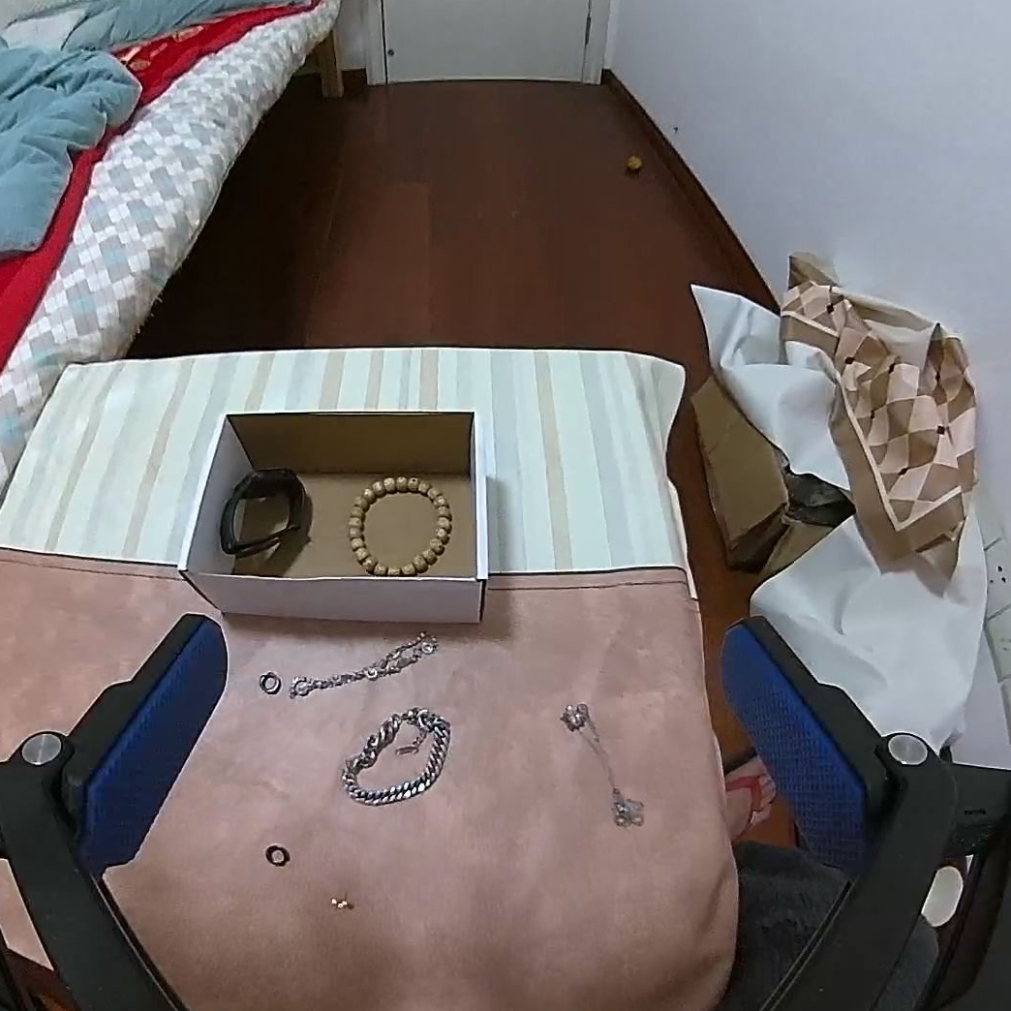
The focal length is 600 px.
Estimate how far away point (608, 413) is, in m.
0.48
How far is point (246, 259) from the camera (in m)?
1.33
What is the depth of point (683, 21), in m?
1.32
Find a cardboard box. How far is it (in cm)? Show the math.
Pixel: (318, 441)
Edges: (334, 413), (334, 619)
Size in pixels = 619 - 413 = 206 px
True size ≈ 13.7 cm
Distance from the camera = focal length · true size / size in pixels = 600 · 13.7 / 206 = 39.9 cm
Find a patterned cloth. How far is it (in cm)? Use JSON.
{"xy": [156, 182], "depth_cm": 70.3}
